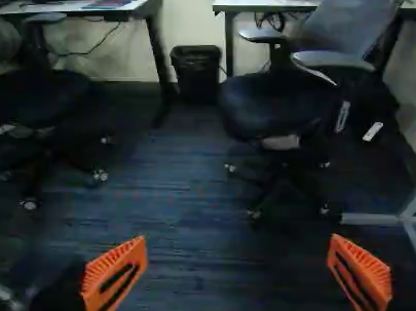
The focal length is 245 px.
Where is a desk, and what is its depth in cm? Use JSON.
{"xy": [83, 4], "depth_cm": 140.2}
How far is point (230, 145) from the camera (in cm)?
166.8
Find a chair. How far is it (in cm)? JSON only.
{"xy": [18, 99], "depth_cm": 108.8}
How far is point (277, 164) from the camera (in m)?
1.332
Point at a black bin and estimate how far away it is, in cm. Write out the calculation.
Location: (197, 72)
Endpoints: (176, 74), (218, 74)
Size in pixels = 218 - 176 = 42 px
Physical size ~ 32.2 cm
Distance = focal length * physical size / size in pixels = 245 * 32.2 / 42 = 187.8 cm
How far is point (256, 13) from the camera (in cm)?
168.4
